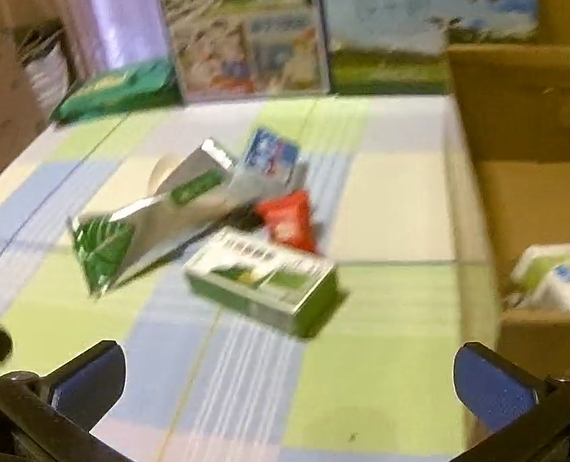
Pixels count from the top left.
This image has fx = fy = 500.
- sensor-to-surface at column 310, row 5 distance (centimetres): 59
- the surface at column 225, row 8 vs the surface at column 524, row 194 nearer: surface at column 524, row 194
- depth offset the surface at column 60, row 290 relative to the surface at column 239, row 304 (centimetres): 7
- point-to-point distance the surface at column 310, row 5–the surface at column 230, row 175 (centimetres): 26
